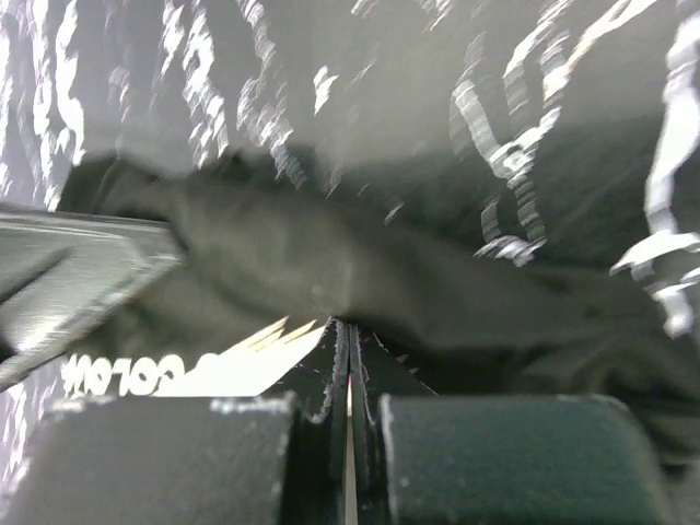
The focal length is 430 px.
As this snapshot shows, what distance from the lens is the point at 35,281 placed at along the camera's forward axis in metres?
0.140

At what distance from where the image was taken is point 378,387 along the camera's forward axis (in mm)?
84

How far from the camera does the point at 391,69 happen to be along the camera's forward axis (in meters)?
0.171

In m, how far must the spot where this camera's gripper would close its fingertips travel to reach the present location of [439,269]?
0.050

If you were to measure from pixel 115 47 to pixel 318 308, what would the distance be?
0.216 m

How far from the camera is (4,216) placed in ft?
0.455

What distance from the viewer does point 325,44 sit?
186mm

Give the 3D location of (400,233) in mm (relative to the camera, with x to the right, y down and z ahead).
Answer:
(20, -15, 188)

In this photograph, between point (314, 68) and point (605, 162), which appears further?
point (314, 68)

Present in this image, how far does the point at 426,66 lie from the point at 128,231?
125 mm

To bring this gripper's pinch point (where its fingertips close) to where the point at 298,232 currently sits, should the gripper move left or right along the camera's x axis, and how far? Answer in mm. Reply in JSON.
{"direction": "left", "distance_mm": 26}

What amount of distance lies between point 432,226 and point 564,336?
0.062m

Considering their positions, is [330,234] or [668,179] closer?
[668,179]

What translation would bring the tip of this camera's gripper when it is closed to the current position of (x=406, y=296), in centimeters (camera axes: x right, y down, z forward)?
(2.4, -0.7, 3.2)

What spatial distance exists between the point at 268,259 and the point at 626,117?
6.25 inches

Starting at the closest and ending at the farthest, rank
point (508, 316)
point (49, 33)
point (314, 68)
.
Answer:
point (508, 316) → point (314, 68) → point (49, 33)

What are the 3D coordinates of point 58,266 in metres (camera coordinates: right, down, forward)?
(-0.099, 0.000, 0.141)

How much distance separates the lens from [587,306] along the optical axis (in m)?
0.149

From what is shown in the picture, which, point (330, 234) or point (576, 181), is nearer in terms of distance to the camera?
point (576, 181)

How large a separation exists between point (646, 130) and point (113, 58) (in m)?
0.294

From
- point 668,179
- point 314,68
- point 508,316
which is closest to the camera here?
point 668,179

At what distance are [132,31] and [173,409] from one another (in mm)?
296

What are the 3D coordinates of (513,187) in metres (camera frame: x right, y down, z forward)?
(0.056, -0.028, 0.151)

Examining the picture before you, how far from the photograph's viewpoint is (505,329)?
0.161 metres

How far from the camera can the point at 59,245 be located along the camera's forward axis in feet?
0.463

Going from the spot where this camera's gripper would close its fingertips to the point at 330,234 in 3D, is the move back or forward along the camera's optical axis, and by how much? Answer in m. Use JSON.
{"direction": "forward", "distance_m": 0.056}

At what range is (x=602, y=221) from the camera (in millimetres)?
137
